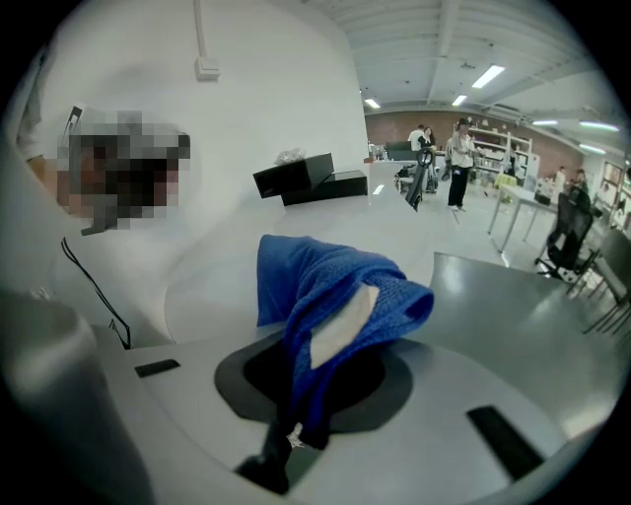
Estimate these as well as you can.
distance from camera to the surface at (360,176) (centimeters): 36.1
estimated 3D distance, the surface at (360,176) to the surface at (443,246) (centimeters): 186.1
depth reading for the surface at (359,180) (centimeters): 35.6
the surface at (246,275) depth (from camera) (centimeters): 21.3
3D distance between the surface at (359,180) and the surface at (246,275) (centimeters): 33.7
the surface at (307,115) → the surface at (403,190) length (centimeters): 286.1
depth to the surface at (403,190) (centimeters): 284.1
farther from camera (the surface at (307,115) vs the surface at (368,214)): surface at (307,115)
